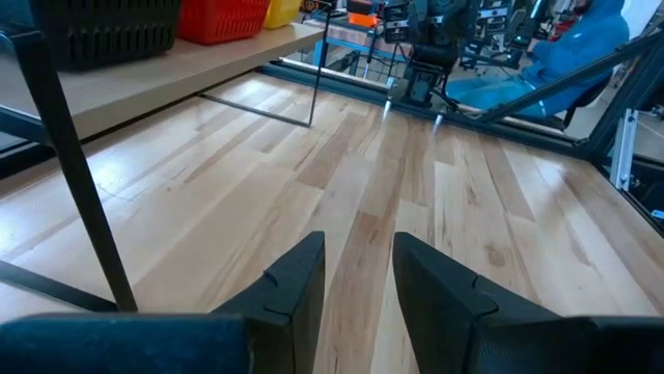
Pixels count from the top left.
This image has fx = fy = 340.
[request] For the log: distance between pixel [359, 299] and pixel [460, 301]?
a) 137 mm b) 86 mm c) 350 mm d) 219 mm
[reply] d
[request] is the camera less than 40 mm away from pixel [460, 301]
a) No b) Yes
[reply] a
[request] Say the depth of pixel [83, 259].
a) 162 mm b) 66 mm c) 254 mm d) 103 mm
[reply] c
[request] From where the camera stands, is pixel [536, 182] or pixel [359, 299] closer?
a) pixel [359, 299] b) pixel [536, 182]
[reply] a
